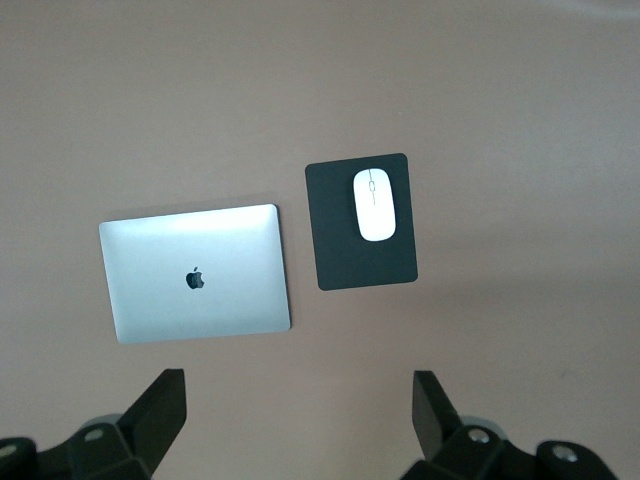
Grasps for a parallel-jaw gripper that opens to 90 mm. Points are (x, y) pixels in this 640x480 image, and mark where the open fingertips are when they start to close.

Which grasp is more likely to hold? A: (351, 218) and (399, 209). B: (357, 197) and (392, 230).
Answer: A

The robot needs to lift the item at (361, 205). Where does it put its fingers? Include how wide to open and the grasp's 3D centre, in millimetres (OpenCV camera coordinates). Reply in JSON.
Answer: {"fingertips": [[349, 208], [398, 201]], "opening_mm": 78, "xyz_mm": [81, -63, 622]}

